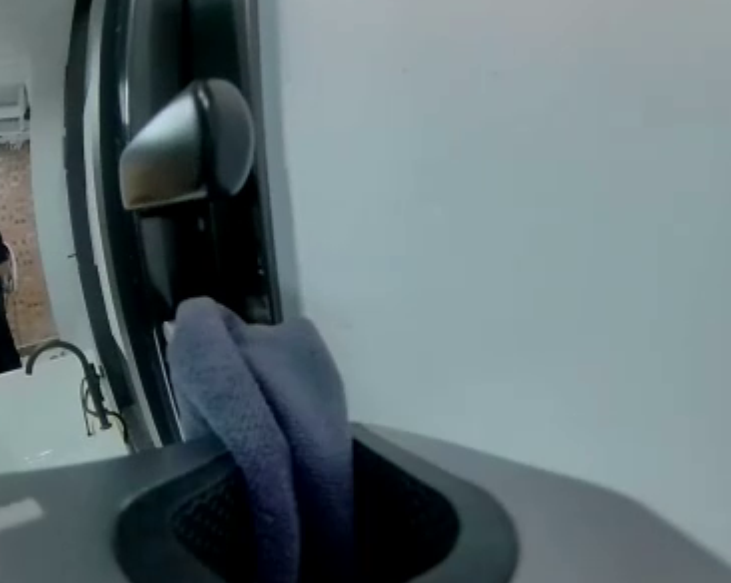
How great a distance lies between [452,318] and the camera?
3.83 inches

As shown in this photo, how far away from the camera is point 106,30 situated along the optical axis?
0.123m

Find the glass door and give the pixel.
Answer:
[582, 178]

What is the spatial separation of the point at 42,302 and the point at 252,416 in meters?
3.502

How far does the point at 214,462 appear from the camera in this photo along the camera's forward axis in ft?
0.216

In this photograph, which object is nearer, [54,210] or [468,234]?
[468,234]

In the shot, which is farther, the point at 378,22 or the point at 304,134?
the point at 304,134

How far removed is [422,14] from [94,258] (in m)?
1.681

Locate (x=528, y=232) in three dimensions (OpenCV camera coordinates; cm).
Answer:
(4.4, -1.5, 7.7)

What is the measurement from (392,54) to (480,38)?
30mm

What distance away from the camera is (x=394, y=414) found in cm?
12.2

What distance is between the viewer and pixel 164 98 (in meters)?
0.135

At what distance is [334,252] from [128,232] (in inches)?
6.02

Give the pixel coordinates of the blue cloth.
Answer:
(264, 398)

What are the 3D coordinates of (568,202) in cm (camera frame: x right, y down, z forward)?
(5.2, -2.2, 6.8)

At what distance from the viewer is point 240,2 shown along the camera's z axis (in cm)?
10.2

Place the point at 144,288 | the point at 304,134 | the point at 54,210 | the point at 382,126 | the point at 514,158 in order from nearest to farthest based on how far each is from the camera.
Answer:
the point at 514,158
the point at 382,126
the point at 304,134
the point at 144,288
the point at 54,210

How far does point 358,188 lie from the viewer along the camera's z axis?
4.20 inches

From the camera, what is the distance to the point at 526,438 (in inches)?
3.53
